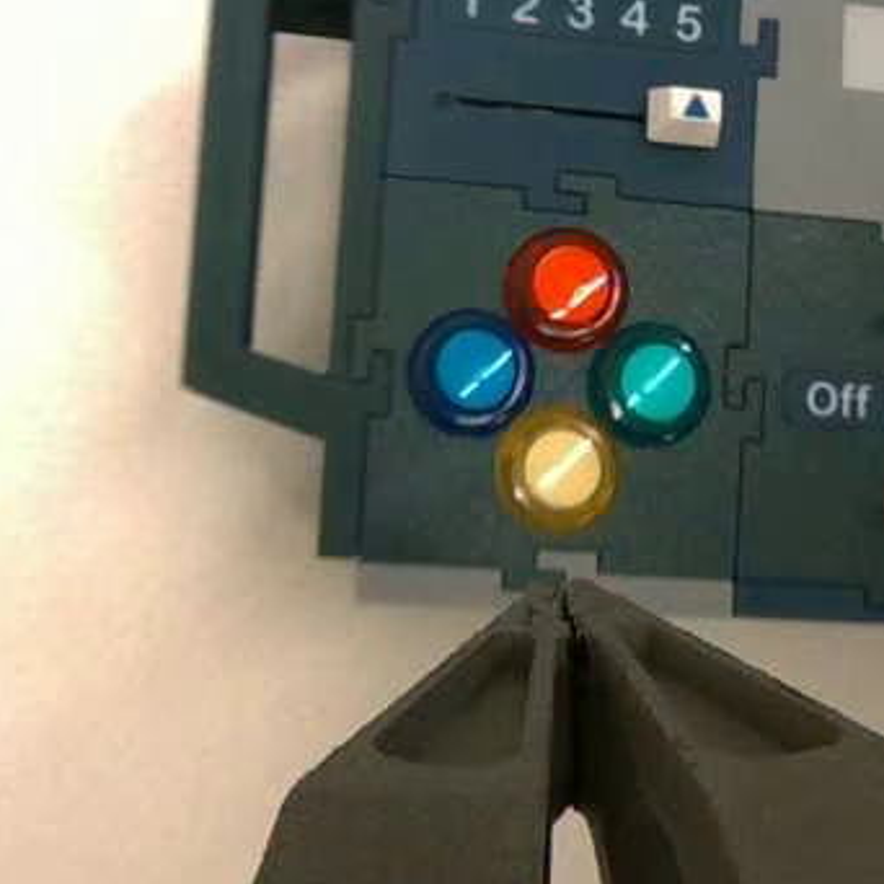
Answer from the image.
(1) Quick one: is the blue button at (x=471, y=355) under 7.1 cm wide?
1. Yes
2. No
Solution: 1.
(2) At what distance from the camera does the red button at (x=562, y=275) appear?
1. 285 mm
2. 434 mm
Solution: 1.
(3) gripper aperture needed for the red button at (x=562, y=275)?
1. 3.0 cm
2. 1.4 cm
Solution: 1.
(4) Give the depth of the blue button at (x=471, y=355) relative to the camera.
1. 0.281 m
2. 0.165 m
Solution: 1.
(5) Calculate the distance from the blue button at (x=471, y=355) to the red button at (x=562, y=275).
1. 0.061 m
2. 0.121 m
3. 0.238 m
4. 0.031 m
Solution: 4.
